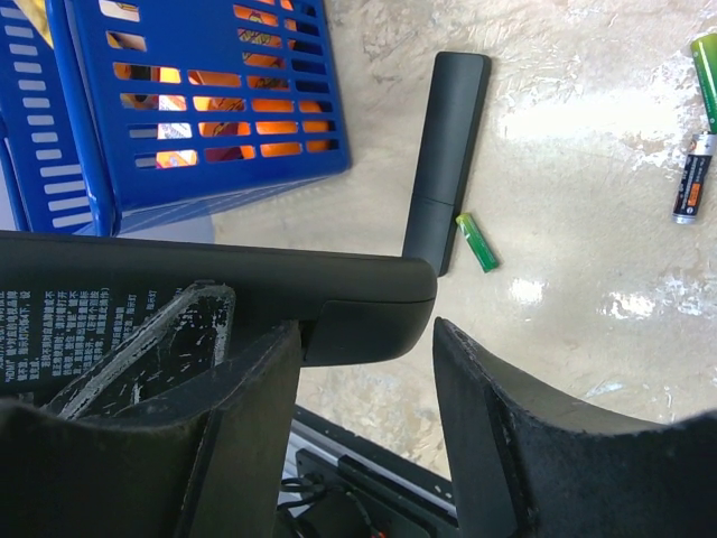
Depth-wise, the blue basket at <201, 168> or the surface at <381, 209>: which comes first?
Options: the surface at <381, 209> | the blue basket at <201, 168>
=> the blue basket at <201, 168>
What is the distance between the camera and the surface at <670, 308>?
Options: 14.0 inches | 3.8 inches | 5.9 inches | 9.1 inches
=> 9.1 inches
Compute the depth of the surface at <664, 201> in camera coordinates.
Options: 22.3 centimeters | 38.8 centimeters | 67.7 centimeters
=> 22.3 centimeters
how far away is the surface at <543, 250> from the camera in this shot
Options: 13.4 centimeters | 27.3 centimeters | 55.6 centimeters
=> 27.3 centimeters
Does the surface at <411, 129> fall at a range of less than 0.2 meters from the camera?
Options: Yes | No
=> No
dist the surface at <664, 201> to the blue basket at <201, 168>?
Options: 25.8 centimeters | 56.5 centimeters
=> 25.8 centimeters
